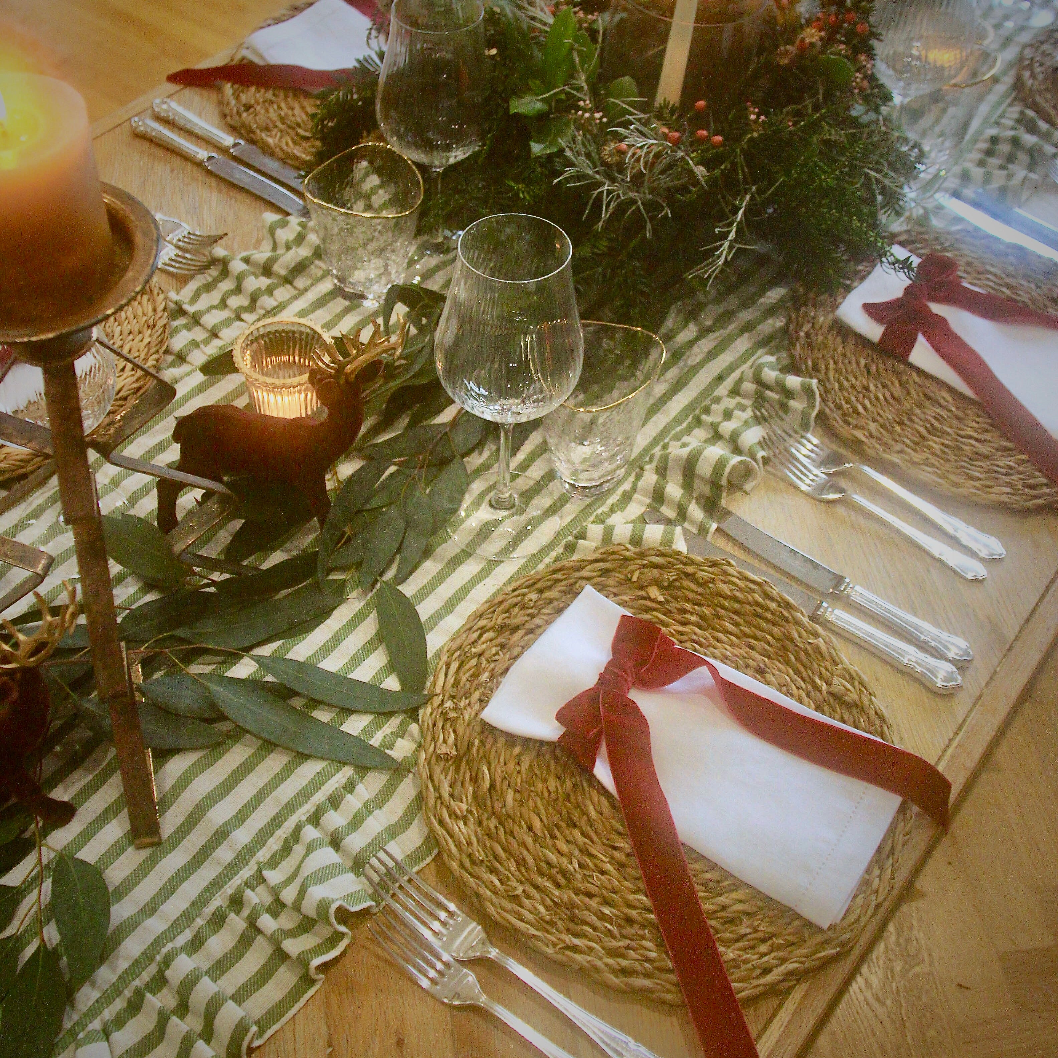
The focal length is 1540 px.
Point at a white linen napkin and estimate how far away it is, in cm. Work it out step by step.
Position in the image: (713, 768)
Edges: (529, 648), (862, 870)
Size in the image = sqrt((862 - 529)^2 + (870 - 648)^2) = 400 px
Physical size ≈ 23.4 cm
Distance = focal length * physical size / size in the image = 1540 * 23.4 / 400 = 90.1 cm
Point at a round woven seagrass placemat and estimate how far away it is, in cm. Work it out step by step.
Position in the image: (580, 826)
Edges: (542, 572), (741, 996)
Size in the image = sqrt((741 - 542)^2 + (996 - 572)^2) = 468 px
Physical size ≈ 27.4 cm
Distance = focal length * physical size / size in the image = 1540 * 27.4 / 468 = 90.2 cm
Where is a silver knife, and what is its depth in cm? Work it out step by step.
Position in the image: (837, 619)
Edges: (647, 511), (961, 686)
Size in the image = sqrt((961 - 647)^2 + (686 - 511)^2) = 359 px
Physical size ≈ 23.2 cm
Distance = focal length * physical size / size in the image = 1540 * 23.2 / 359 = 99.5 cm
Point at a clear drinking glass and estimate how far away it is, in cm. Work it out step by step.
Position in the image: (510, 359)
Edges: (497, 555), (516, 213)
Size in the image = sqrt((516 - 497)^2 + (555 - 213)^2) = 343 px
Physical size ≈ 21.3 cm
Distance = focal length * physical size / size in the image = 1540 * 21.3 / 343 = 95.6 cm
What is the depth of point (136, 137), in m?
1.306
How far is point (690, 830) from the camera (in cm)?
88.2
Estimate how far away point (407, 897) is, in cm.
87.1
